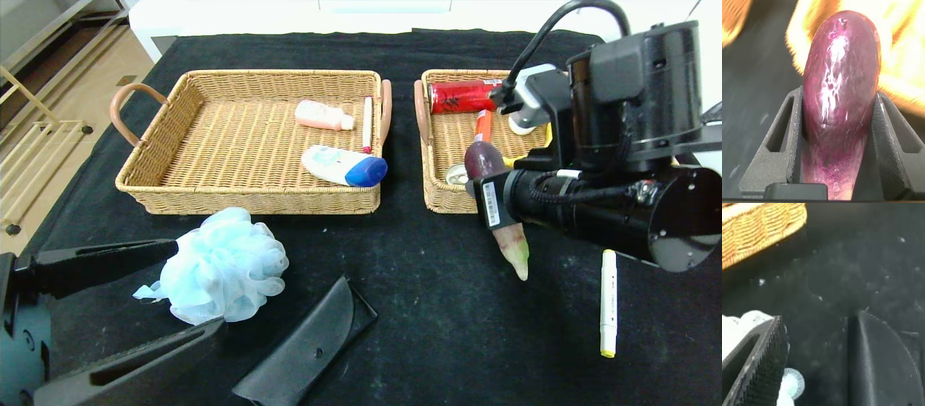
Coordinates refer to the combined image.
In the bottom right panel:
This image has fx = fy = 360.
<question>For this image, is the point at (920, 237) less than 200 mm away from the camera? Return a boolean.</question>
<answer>false</answer>
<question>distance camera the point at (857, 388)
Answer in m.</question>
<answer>approx. 0.29 m</answer>
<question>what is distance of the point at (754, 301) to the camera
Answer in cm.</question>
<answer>approx. 35 cm</answer>
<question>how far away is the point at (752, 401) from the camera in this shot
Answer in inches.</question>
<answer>approx. 4 in</answer>
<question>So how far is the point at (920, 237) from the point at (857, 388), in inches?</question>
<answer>approx. 8 in</answer>
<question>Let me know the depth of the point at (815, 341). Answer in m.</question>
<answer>approx. 0.34 m</answer>
